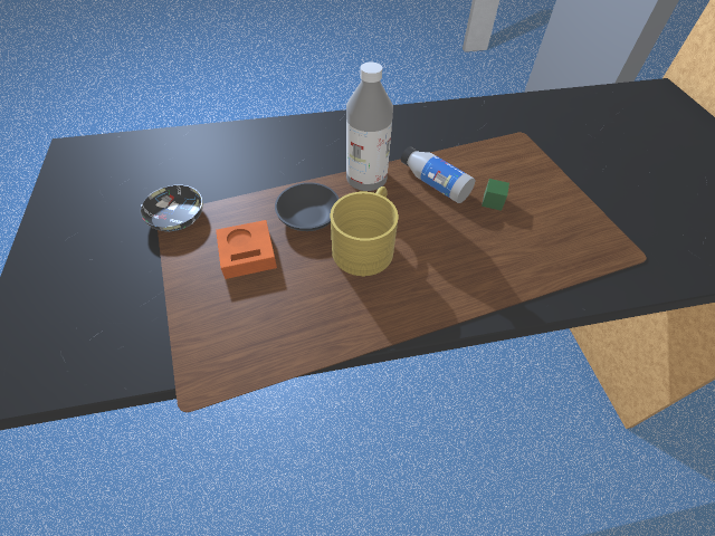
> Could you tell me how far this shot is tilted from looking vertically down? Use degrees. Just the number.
37
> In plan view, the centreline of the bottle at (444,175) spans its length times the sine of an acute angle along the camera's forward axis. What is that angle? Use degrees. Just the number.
45
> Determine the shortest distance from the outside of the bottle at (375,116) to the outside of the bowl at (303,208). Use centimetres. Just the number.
4.8
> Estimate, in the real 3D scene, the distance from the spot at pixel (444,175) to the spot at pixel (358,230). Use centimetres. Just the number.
16.4
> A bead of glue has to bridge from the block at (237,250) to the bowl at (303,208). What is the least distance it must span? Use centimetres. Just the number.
1.8
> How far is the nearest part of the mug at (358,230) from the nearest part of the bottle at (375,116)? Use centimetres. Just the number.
5.2
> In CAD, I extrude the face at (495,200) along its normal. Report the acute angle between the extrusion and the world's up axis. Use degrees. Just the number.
89
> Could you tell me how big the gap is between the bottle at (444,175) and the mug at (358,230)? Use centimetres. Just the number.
9.1
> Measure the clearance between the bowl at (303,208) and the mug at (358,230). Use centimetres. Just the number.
1.5
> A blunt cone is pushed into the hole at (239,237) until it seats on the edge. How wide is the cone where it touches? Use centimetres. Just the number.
3.5
